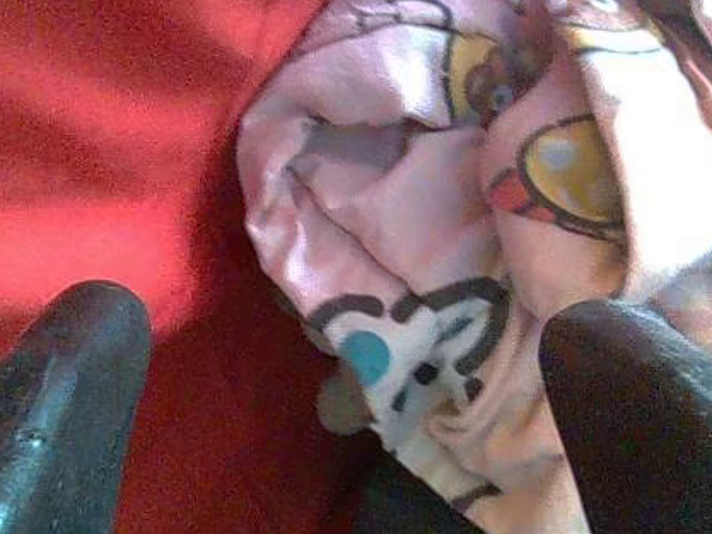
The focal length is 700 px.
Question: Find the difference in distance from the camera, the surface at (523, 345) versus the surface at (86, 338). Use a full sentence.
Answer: In this image, the surface at (523, 345) is behind the surface at (86, 338) by roughly 24.3 centimetres.

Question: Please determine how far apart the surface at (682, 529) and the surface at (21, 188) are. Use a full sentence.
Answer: The surface at (682, 529) and the surface at (21, 188) are 17.2 centimetres apart.

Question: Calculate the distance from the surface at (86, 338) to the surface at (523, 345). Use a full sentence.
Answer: Between the surface at (86, 338) and the surface at (523, 345), the distance is 26.7 centimetres.

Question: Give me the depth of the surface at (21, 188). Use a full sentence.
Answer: The surface at (21, 188) is at a depth of 18.1 centimetres.

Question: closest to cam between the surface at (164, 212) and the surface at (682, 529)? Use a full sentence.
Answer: Of the surface at (164, 212) and the surface at (682, 529), the shallower in depth is the surface at (682, 529).

